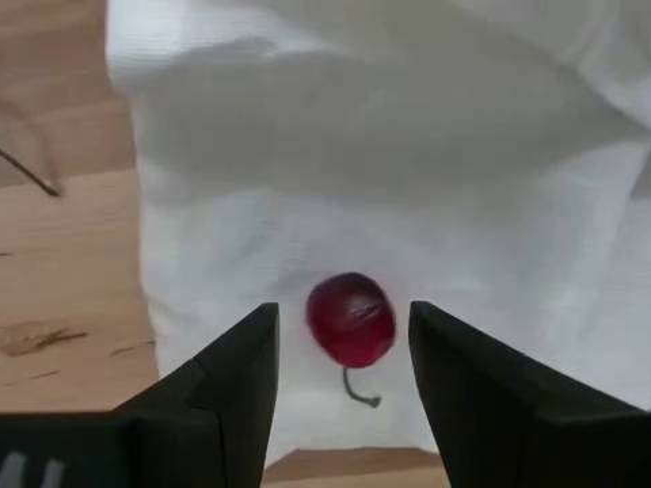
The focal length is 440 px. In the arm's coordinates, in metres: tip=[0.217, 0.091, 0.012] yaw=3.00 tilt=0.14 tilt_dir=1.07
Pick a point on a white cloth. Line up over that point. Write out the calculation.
White cloth: at (410, 176)
Where the gripper would land: (350, 307)
Error right in the image ≈ 0.014 m
Error up in the image ≈ 0.032 m
Image right, in the arm's axes = (cos(yaw), sin(yaw)) = (cos(3.00), sin(3.00)) = (-0.990, 0.141)
Image up, in the arm's axes = (-sin(yaw), cos(yaw)) = (-0.141, -0.990)
Move = error right * image right + error up * image up = 0.014 * (-0.990, 0.141) + 0.032 * (-0.141, -0.990) = (-0.018, -0.030) m
New position = tip + move = (0.217, 0.091) + (-0.018, -0.030) = (0.199, 0.061) m
Length of the move = sqrt((-0.018)^2 + (-0.030)^2) = 0.035 m
Lined up already (within 0.02 m)? 0.035 >= 0.02, so no
